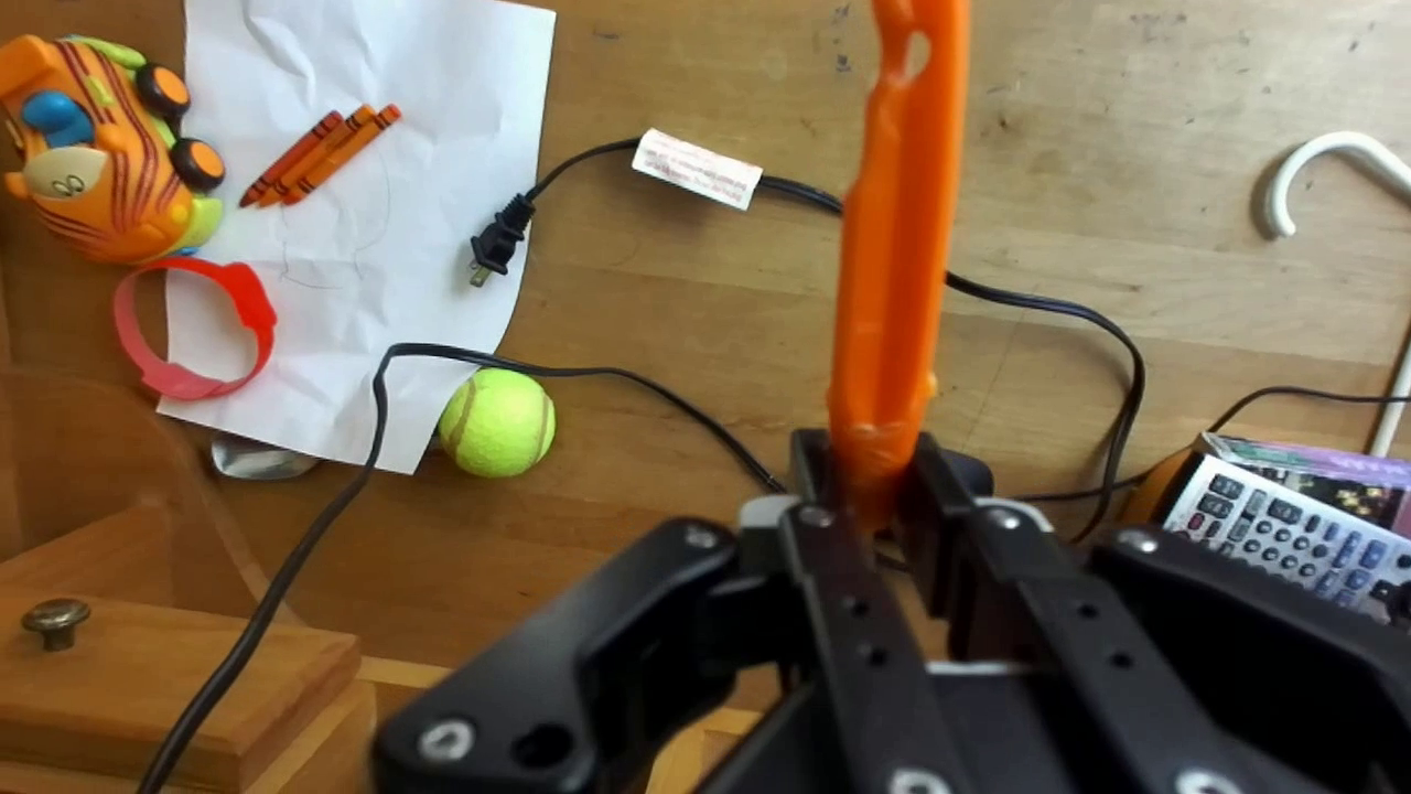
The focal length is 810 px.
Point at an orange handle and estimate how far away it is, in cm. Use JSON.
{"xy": [898, 207], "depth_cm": 13.0}
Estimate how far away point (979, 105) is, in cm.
43.3
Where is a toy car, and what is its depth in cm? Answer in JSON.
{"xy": [115, 178], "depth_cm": 42.5}
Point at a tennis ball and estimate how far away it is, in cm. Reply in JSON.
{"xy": [497, 417], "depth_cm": 43.7}
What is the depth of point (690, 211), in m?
0.460
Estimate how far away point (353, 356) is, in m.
0.493
